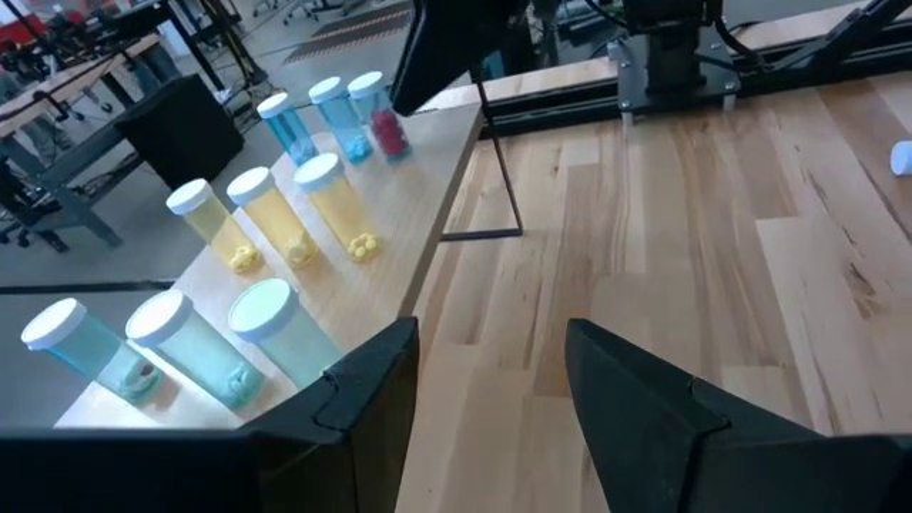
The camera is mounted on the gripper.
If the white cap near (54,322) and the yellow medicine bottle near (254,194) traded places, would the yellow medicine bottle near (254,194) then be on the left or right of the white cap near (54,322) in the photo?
left
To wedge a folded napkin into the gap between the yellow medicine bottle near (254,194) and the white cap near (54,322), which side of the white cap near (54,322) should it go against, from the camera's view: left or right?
right
